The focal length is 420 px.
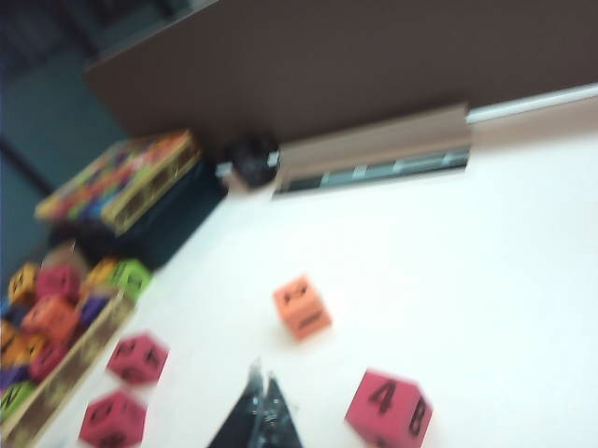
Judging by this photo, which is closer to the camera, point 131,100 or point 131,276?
point 131,276

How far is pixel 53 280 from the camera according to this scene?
709 mm

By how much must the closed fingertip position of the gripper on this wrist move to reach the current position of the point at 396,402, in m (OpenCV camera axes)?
(0.086, 0.113, 0.260)

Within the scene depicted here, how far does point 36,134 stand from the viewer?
2.741 metres

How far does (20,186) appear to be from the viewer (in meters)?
2.613

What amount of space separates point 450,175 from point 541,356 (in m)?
0.315

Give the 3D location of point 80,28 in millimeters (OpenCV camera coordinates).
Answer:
(-1400, -1217, 2669)

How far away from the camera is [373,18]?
2.089ft

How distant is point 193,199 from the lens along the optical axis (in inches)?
34.15

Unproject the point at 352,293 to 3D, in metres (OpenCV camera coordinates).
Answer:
(0.062, 0.091, 0.541)

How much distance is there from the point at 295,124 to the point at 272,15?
210 millimetres

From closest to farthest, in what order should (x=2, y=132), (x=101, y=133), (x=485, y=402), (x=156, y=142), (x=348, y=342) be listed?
(x=485, y=402)
(x=348, y=342)
(x=156, y=142)
(x=2, y=132)
(x=101, y=133)

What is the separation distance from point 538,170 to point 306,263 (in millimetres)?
338

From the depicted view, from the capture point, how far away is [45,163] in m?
2.769

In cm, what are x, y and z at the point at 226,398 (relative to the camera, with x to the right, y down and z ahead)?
(-9.2, 20.8, 50.6)

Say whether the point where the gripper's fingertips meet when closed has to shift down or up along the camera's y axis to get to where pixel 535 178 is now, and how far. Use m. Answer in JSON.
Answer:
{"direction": "up", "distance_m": 0.094}

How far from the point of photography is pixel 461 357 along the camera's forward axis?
1.357 ft

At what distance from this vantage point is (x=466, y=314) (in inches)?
17.54

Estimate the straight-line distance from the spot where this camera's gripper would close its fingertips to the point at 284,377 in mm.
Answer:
419

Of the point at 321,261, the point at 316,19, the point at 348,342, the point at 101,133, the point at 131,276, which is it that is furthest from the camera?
the point at 101,133

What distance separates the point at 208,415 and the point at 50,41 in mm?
3127

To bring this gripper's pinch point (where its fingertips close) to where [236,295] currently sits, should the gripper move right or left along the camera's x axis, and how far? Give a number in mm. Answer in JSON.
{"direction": "left", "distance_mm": 94}

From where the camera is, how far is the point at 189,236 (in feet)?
2.817

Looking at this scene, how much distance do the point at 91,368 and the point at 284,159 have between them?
1.676ft

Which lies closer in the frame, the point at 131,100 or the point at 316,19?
the point at 316,19

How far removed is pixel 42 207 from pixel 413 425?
949mm
